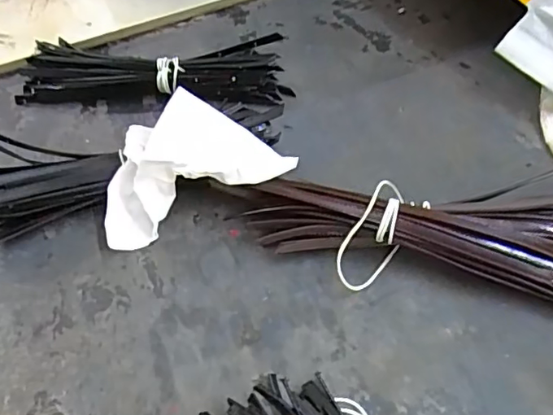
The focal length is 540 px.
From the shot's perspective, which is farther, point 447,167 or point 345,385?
point 447,167

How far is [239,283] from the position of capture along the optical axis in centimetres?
38.6

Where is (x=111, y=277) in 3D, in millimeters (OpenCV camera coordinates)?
(-121, 52, 391)

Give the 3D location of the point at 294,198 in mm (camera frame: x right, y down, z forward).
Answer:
(13, -7, 381)

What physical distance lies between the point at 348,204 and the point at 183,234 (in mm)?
129

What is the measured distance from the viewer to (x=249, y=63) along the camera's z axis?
48.9cm

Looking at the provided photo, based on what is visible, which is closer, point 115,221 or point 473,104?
point 115,221

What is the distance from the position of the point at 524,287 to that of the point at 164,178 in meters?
0.253

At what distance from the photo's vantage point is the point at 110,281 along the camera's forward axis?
0.389 metres

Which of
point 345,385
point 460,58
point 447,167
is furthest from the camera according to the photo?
point 460,58

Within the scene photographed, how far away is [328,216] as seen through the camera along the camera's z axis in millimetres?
377

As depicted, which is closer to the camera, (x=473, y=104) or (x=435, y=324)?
(x=435, y=324)

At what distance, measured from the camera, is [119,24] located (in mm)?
563

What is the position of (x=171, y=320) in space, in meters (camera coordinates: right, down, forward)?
(-0.072, 0.077, 0.369)

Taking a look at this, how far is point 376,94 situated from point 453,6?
5.37 inches

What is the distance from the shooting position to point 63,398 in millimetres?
338

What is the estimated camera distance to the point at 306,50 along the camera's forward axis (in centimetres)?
53.1

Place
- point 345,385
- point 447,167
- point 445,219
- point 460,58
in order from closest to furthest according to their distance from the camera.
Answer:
point 345,385 → point 445,219 → point 447,167 → point 460,58

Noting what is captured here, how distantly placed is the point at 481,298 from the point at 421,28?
296mm

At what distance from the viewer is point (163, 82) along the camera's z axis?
1.641ft

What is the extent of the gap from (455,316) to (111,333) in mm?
231

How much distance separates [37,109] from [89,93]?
55 mm

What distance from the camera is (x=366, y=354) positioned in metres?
0.352
